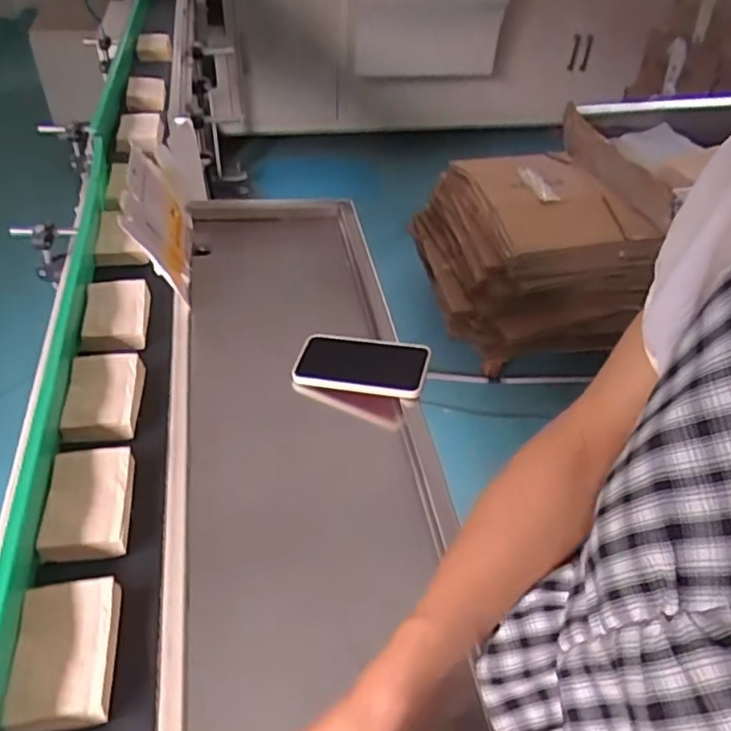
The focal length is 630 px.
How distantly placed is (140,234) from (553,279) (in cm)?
128.1

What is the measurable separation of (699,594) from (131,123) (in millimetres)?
1236

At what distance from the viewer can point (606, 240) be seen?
6.052 ft

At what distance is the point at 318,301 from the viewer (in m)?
1.055

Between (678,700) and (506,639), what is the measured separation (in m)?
0.180

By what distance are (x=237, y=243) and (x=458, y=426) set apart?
116.3cm

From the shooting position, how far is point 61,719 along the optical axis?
1.473 ft

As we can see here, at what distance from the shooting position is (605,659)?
317mm

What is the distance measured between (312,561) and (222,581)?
20.2 centimetres

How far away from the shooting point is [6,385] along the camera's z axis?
2.056m

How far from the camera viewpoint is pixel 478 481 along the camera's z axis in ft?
6.628

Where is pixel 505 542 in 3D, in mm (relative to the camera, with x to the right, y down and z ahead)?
(93, 118, 420)

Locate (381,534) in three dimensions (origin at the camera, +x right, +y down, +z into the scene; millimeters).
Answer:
(38, 386, 1445)

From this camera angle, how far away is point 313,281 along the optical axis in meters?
1.041

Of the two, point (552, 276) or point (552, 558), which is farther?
point (552, 276)

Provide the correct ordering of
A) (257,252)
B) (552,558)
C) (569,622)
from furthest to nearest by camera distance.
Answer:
(257,252) > (552,558) > (569,622)

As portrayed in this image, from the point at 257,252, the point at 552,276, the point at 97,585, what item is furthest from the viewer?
the point at 552,276

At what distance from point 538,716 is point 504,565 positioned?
0.098 m

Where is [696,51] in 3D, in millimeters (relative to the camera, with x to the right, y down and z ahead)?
(1235, -1175, 2365)

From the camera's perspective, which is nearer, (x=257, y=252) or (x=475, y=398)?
(x=257, y=252)

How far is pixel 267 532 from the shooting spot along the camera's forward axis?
1.324m

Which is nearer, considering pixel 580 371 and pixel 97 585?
pixel 97 585

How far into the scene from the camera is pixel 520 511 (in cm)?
42.6
